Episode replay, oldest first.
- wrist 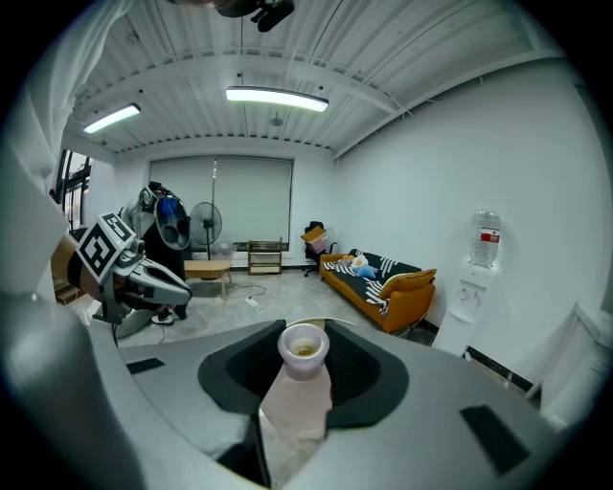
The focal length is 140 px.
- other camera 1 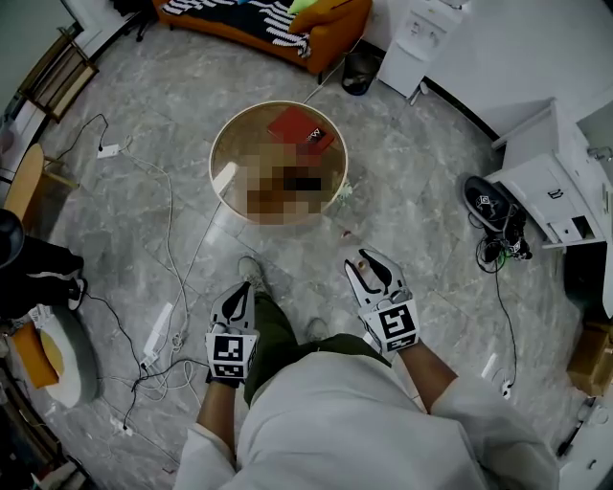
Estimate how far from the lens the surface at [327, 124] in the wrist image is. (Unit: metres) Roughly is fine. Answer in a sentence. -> The surface at [327, 124] in the wrist image is at a depth of 2.1 m.
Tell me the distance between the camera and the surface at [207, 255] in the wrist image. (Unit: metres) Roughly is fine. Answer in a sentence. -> The distance between the lens and the surface at [207, 255] in the wrist image is 2.5 m.
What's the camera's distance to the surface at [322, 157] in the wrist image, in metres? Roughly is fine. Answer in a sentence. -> The depth at the surface at [322, 157] in the wrist image is 3.1 m.
